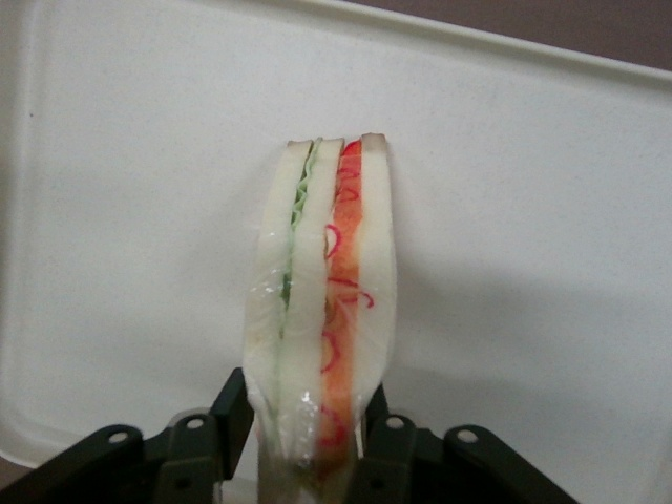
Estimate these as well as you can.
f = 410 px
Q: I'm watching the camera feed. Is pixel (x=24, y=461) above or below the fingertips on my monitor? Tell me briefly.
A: Pixel (x=24, y=461) appears below the fingertips in the photo.
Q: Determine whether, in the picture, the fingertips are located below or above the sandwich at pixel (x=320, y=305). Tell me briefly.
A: The fingertips appear below the sandwich at pixel (x=320, y=305) in the picture.
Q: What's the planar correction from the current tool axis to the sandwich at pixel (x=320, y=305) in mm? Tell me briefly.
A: Correction is 6 millimetres to the right and 42 millimetres up.
